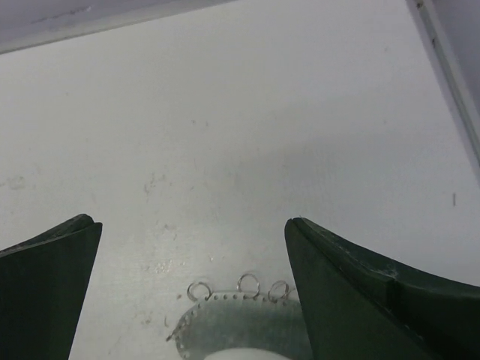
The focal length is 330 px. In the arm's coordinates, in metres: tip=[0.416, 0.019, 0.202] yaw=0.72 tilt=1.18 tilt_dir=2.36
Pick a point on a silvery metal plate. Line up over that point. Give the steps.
Silvery metal plate: pixel (231, 320)
Going straight down, the gripper lands at: (227, 254)
Gap right in the picture: about 0.002 m
Gap up in the picture: about -0.064 m
Picture right, in the arm's axes = (cos(yaw), sin(yaw)) = (cos(0.72), sin(0.72)) = (0.752, 0.659)
Picture up, in the arm's axes = (-sin(yaw), cos(yaw)) = (-0.659, 0.752)
Move = gap right * picture right + gap up * picture up = 0.002 * (0.752, 0.659) + (-0.064) * (-0.659, 0.752) = (0.044, -0.047) m
New position = tip + move = (0.416, 0.019) + (0.044, -0.047) = (0.460, -0.028) m
Length of the move = sqrt(0.044^2 + (-0.047)^2) = 0.064 m
Lined up to begin with (within 0.02 m)? 0.064 >= 0.02, so no
